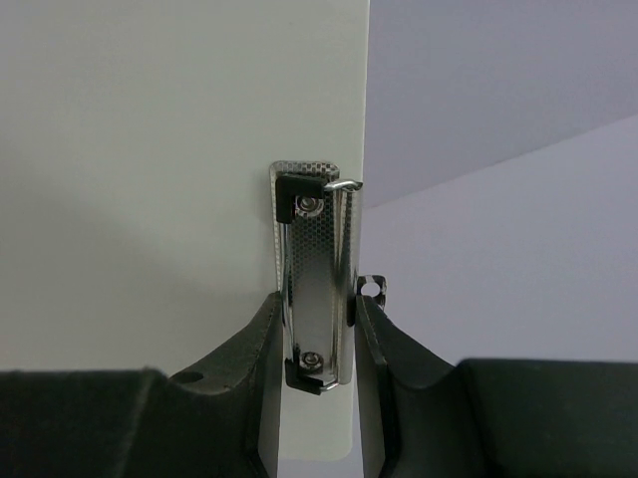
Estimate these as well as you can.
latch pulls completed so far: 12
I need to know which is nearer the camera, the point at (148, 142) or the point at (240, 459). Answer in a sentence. In this photo, of the point at (148, 142) and the point at (240, 459), the one closer to the camera is the point at (240, 459).
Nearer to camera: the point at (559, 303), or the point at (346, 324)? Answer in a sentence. Of the point at (346, 324) and the point at (559, 303), the one nearer the lens is the point at (346, 324).
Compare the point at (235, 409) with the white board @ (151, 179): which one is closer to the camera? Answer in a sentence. From the camera's viewpoint, the closer of the point at (235, 409) and the white board @ (151, 179) is the point at (235, 409).
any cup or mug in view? no
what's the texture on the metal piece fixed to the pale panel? fine dotted pattern
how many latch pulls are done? 12 pulls
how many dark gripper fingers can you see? two
